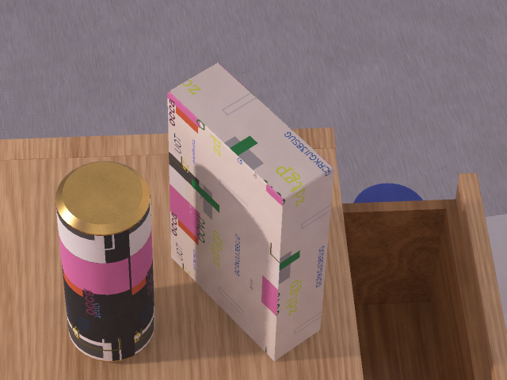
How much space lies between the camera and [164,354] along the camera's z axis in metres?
1.122

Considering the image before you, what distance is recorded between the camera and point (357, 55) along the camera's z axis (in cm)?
266.3

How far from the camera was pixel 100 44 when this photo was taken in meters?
2.666

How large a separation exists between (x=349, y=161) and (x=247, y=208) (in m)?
1.505

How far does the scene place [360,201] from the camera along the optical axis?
1.498 meters

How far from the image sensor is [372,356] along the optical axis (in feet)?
4.301

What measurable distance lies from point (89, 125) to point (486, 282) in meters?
1.441

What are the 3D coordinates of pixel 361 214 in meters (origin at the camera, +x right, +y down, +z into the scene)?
(0.074, 0.017, 1.256)

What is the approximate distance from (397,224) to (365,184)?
4.090ft

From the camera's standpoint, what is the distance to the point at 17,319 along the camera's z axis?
3.726 ft

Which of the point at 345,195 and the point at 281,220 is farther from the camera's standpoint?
the point at 345,195

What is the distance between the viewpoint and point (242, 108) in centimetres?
103.8

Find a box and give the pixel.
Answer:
(248, 209)

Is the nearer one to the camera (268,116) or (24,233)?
(268,116)

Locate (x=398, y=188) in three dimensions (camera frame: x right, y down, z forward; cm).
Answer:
(11.9, -0.1, 150.7)

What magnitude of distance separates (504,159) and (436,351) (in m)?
1.259

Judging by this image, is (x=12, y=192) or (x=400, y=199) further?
(x=400, y=199)

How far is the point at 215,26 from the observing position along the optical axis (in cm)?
269.4
